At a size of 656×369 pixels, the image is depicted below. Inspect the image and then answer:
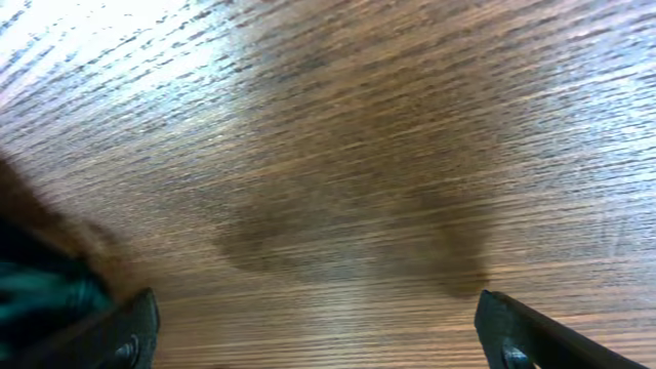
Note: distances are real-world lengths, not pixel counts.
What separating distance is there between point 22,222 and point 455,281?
0.146 metres

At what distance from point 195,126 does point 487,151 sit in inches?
2.59

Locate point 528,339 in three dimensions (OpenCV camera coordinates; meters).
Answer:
(0.045, 0.035, 0.073)

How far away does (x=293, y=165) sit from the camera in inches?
3.18

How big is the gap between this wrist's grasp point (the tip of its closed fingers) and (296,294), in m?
0.022

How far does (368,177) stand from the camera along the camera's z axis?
0.080 meters

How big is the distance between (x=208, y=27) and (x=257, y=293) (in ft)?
0.290

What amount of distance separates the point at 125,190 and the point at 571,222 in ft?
0.386

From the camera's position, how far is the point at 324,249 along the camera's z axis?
0.098 m

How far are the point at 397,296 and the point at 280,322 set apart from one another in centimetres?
4.9

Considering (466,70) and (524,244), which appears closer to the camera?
(466,70)

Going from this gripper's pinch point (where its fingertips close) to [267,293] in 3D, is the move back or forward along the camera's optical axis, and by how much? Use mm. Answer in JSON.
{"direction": "forward", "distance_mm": 22}

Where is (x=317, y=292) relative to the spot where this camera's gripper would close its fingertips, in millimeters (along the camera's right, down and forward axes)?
(-2, 2, 17)

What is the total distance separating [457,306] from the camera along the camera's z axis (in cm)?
10.5

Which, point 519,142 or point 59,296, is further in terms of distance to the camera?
point 59,296

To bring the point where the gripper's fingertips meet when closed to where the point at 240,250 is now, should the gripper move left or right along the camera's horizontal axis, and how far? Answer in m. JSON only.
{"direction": "left", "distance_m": 0.026}

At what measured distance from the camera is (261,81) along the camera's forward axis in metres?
0.069

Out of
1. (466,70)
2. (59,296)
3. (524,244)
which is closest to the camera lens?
(466,70)

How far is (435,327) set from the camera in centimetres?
11.4

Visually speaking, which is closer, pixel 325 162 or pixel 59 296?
pixel 325 162

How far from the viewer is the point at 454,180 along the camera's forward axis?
2.99 inches

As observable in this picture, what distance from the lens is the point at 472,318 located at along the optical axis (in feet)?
0.353

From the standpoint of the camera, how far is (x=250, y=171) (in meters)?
0.084

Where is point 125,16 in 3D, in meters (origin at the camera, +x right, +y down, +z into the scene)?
(-0.039, -0.033, 0.065)

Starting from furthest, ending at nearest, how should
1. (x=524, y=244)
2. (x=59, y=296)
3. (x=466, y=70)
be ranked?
(x=59, y=296) > (x=524, y=244) > (x=466, y=70)

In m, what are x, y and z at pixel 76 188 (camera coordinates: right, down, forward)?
(-0.074, 0.001, 0.098)

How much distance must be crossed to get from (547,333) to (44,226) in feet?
0.496
